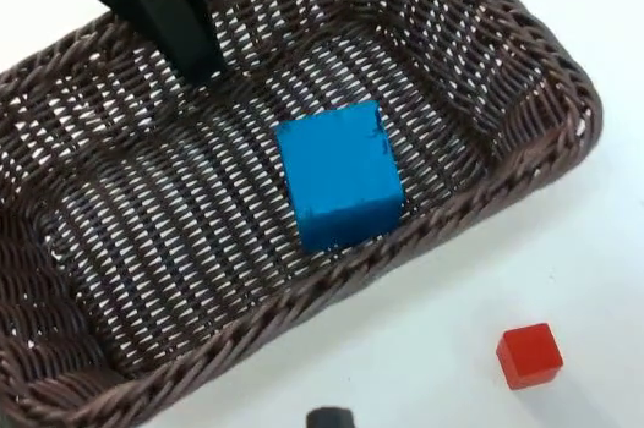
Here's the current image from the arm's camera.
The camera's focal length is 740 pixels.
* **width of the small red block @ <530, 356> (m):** 0.037
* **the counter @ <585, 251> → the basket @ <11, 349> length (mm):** 370
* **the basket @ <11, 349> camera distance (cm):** 36.1
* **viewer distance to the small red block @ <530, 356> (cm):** 44.7
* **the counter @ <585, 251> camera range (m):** 0.511
